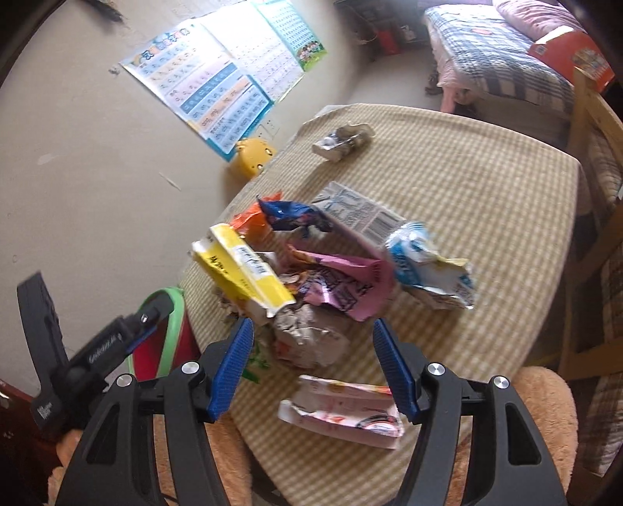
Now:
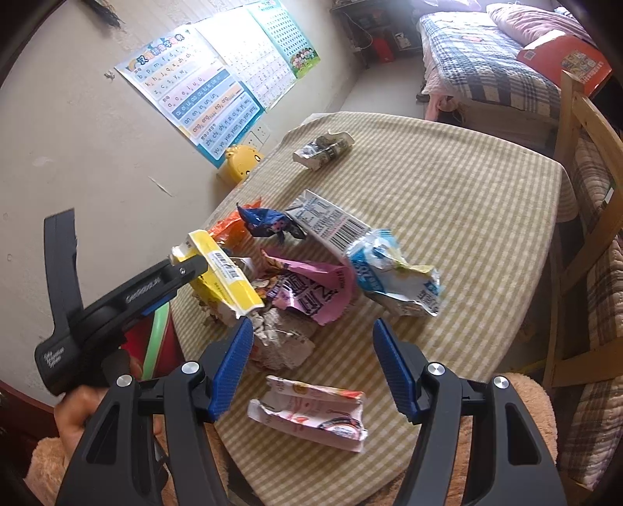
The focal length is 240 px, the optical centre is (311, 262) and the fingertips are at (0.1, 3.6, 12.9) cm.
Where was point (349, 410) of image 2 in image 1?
[385, 406]
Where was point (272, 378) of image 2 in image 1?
[306, 378]
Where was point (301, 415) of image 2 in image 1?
[336, 414]
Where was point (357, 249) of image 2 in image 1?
[395, 242]
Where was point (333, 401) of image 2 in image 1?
[370, 399]
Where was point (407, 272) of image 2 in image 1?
[444, 265]
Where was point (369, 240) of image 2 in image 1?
[406, 233]
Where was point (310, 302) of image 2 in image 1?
[345, 297]
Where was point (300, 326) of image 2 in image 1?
[333, 323]
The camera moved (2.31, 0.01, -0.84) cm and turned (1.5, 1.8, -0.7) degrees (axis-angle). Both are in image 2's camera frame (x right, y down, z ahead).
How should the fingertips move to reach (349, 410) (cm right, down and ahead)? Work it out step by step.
In image 1: (385, 406)
Lens distortion: too large to triangulate
Depth: about 16.7 cm
Right of the camera: about 3.0 cm
Down from the camera: about 12.0 cm
From the fingertips = (right, down, depth) - fingertips = (3.0, 12.0, 16.7) - (0.1, 3.6, 12.9) = (2.9, 8.4, 3.8) cm
Is that point where the fingertips would close? no
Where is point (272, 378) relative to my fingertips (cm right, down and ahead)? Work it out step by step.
In image 1: (306, 378)
Lens distortion: too large to triangulate
Depth: about 19.2 cm
Right of the camera: about -3.4 cm
Down from the camera: about 10.2 cm
From the fingertips = (right, down, depth) - fingertips = (-3.4, 10.2, 19.2) - (0.1, 3.6, 12.9) = (-3.5, 6.6, 6.3) cm
Is that point where the fingertips would close? no
